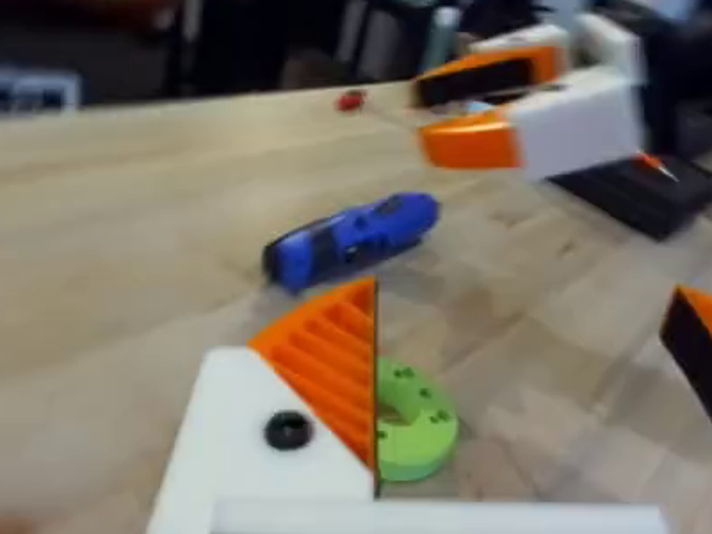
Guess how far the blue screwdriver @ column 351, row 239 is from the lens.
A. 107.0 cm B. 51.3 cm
B
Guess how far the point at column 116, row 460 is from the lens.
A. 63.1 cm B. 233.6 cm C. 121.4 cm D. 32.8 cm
D
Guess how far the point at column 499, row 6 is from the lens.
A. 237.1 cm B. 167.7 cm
B
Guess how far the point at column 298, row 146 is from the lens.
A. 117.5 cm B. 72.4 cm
B
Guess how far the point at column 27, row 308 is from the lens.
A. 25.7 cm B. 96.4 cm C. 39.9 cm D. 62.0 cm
C
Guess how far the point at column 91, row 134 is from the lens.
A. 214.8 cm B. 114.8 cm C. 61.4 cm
C
